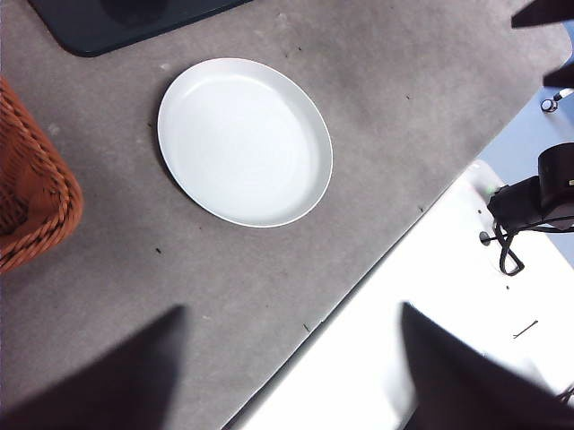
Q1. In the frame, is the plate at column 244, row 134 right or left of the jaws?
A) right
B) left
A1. B

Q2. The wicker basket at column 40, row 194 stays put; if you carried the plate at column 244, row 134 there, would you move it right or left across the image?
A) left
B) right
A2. A

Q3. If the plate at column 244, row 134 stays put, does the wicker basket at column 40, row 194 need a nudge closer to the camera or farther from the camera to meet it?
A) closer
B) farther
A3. B

